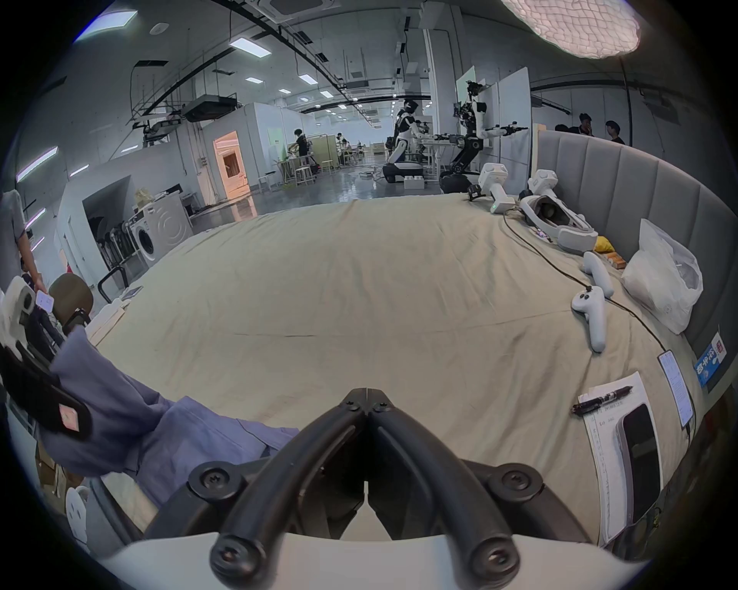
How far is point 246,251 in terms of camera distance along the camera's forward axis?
594 millimetres

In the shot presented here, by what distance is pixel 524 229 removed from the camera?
52.1 cm

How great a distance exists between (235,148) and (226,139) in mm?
477

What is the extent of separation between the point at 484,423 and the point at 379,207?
75.3 centimetres

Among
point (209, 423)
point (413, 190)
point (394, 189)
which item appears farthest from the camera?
point (394, 189)

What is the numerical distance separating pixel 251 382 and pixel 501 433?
0.30 meters

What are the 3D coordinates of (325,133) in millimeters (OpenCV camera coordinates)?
(-1297, -4782, 5213)

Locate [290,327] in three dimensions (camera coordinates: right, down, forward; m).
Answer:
(-0.120, 0.049, 0.319)

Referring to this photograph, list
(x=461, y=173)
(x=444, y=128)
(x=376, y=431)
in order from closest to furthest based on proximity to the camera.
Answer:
(x=376, y=431)
(x=461, y=173)
(x=444, y=128)

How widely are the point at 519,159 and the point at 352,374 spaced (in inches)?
117.91

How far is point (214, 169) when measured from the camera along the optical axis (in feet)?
16.56

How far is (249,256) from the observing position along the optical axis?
1.826 ft

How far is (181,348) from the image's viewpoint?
29.7 centimetres

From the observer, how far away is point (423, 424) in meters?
0.19

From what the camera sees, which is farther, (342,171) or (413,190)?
(342,171)

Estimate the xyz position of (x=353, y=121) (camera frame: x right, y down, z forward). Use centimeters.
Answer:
(-45.9, -513.0, 512.1)

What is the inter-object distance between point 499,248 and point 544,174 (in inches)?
19.97

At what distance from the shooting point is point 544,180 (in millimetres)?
569

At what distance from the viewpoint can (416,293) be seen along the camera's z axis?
35.3 centimetres

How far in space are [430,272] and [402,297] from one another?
9.0 centimetres

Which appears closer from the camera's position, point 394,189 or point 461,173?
point 461,173

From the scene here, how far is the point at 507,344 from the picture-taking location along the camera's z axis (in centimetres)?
25.0
